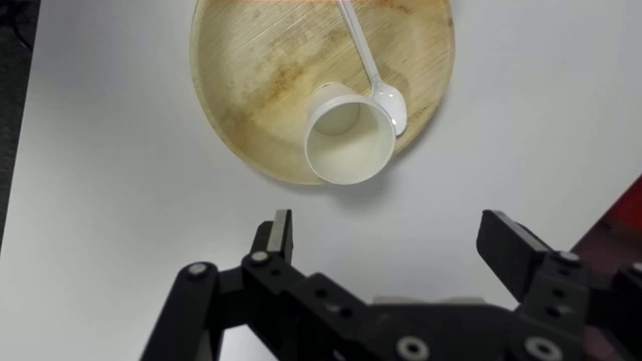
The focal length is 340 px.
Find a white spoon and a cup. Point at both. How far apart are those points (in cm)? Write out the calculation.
White spoon: at (386, 96), depth ≈ 35.7 cm
Cup: at (348, 142), depth ≈ 38.0 cm
Difference in the image plane ≈ 5.9 cm
Depth difference = 38.0 - 35.7 = 2.3 cm
Straight-line distance = sqrt(difference in the image plane^2 + depth difference^2) = sqrt(5.9^2 + 2.3^2) = 6.3 cm
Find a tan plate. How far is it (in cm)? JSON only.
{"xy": [273, 48], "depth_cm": 34.1}
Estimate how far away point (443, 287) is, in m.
0.546
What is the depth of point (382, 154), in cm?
32.2
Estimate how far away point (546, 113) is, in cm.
42.9
